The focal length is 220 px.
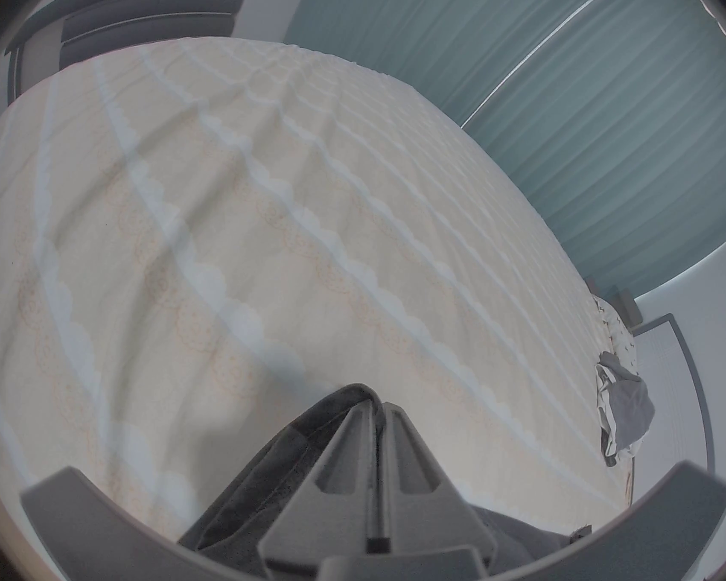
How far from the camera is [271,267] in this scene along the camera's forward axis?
0.119 meters

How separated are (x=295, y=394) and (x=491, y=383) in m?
0.161

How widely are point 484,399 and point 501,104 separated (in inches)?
59.37

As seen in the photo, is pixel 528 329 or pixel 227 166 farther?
pixel 528 329

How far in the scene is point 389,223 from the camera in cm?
19.0

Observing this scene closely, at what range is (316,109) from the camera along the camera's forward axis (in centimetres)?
23.2

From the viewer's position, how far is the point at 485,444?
132 millimetres

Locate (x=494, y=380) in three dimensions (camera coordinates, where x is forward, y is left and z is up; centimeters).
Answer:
(16.7, -11.4, -7.9)

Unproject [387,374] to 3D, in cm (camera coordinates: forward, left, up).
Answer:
(12.4, -1.4, -4.9)

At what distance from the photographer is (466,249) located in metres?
0.242

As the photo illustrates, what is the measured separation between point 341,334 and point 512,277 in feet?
0.933

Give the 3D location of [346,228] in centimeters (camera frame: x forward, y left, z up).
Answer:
(16.1, 1.2, 4.6)

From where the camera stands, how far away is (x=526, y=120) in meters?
0.854

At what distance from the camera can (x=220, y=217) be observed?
115mm

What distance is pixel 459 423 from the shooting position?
0.429ft

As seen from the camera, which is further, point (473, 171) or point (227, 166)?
point (473, 171)

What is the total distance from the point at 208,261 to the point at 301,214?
68mm

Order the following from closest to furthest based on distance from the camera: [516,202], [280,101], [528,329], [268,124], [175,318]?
[175,318]
[268,124]
[280,101]
[528,329]
[516,202]

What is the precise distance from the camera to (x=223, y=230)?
0.113 m

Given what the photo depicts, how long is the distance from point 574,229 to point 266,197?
5.548ft

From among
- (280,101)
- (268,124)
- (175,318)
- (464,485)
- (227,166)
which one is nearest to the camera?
(175,318)

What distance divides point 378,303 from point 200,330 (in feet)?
0.333
